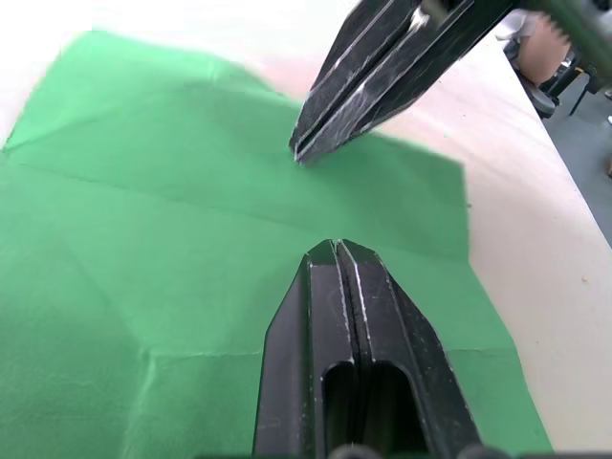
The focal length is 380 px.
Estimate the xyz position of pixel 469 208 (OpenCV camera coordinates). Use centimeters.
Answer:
(6.3, -0.8, 14.6)

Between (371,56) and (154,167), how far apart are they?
0.217ft

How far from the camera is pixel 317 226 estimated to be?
0.355 feet

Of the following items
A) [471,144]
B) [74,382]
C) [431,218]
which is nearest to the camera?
[74,382]

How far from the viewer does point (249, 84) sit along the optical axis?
0.450ft

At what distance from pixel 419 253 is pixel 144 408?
87 mm

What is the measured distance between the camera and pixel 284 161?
0.120 m

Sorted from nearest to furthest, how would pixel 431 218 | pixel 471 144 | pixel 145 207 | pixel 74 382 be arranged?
pixel 74 382 < pixel 145 207 < pixel 431 218 < pixel 471 144

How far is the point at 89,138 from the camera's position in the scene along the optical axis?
104mm

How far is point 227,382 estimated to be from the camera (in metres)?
0.077

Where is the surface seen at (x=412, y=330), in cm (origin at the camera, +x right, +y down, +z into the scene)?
(1.8, 1.7, 6.2)

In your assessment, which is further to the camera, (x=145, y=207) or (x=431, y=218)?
(x=431, y=218)

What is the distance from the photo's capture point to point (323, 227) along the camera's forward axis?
0.354 ft

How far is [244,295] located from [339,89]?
0.200 feet

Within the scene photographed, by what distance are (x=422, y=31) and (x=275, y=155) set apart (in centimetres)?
5.4

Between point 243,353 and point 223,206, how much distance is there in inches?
1.66

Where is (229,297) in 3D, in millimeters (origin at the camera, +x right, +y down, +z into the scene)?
(-18, 16, 89)

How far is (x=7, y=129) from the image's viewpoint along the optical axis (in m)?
0.096

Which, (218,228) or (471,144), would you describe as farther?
(471,144)

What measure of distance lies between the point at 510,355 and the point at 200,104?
125 mm

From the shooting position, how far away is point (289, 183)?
116 mm

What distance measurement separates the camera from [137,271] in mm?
86

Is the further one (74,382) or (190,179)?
(190,179)
